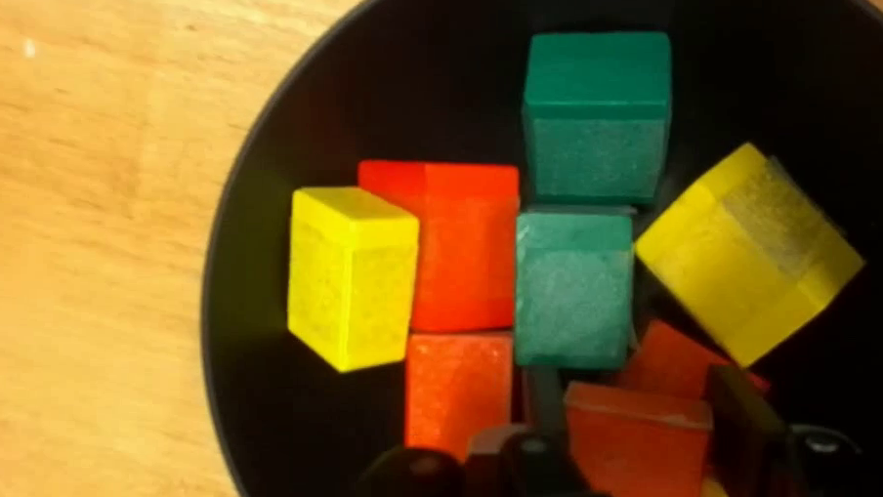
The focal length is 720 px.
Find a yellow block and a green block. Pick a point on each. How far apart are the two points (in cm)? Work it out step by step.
Yellow block: at (743, 248), depth ≈ 16.7 cm
Green block: at (596, 111), depth ≈ 16.6 cm
Offset across the image ≈ 4.7 cm
Depth offset = 16.7 - 16.6 = 0.1 cm
Distance = √(offset across the image² + depth offset²) = √(4.7² + 0.1²) = 4.7 cm
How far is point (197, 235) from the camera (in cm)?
22.7
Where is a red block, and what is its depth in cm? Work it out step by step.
Location: (461, 196)
Edge pixels: (433, 331), (439, 164)
Span in the image = √((439 - 433)² + (331 - 164)²) = 167 px
True span ≈ 4.1 cm
Depth = focal length · true span / span in the image = 720 · 4.1 / 167 = 17.7 cm
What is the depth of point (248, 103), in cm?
21.9
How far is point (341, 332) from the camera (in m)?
0.17
